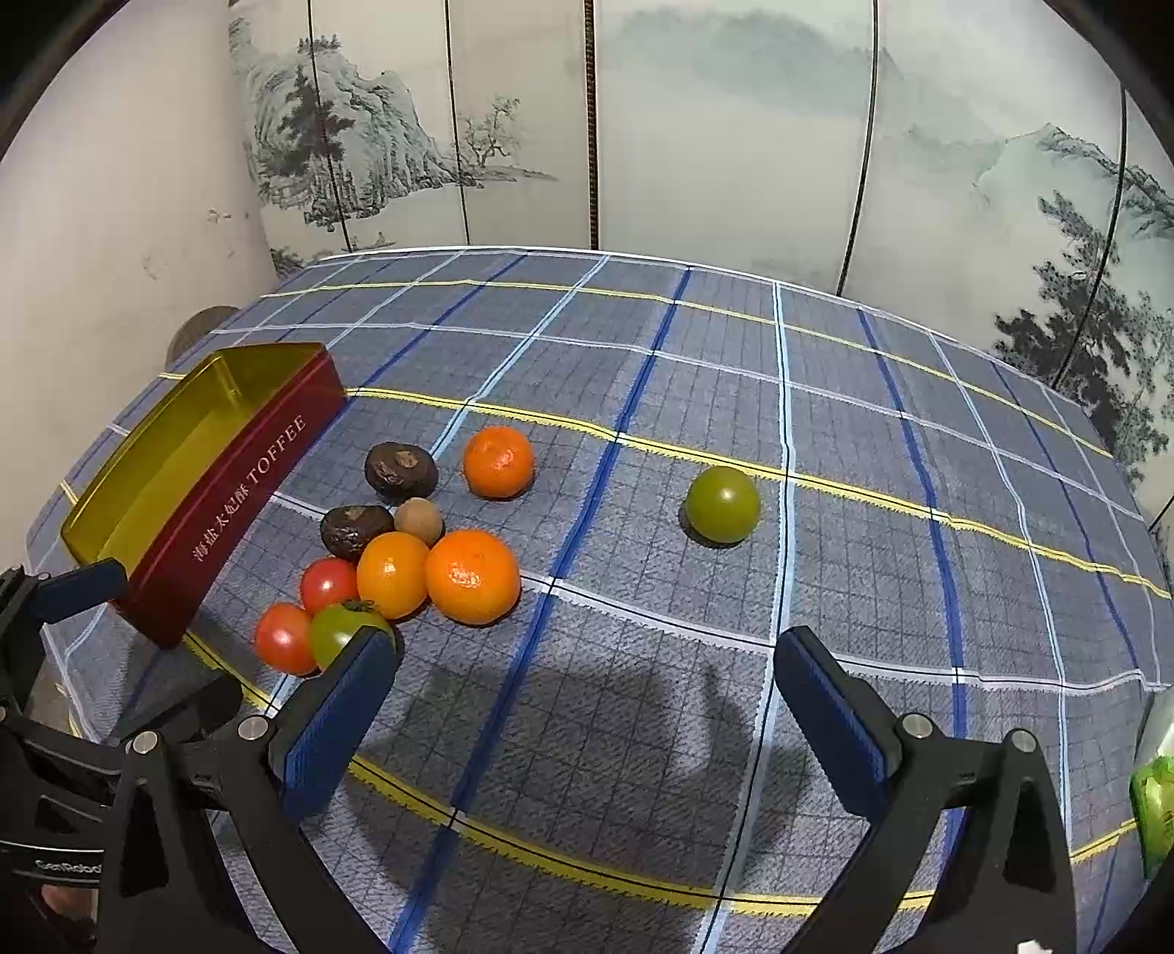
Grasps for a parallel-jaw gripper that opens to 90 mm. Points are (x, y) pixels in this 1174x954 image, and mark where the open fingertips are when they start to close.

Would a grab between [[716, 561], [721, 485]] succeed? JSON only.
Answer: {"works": true}

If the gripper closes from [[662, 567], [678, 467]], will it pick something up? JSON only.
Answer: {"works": false, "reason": "slips"}

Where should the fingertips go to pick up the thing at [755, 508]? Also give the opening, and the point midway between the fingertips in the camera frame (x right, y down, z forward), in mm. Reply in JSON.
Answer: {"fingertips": [[641, 528], [779, 497]], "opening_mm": 78, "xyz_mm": [65, 7, 217]}

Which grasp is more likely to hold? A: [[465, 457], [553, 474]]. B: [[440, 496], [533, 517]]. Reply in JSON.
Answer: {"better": "A", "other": "slips"}

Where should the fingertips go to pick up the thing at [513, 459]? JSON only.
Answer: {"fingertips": [[447, 477], [561, 473]]}

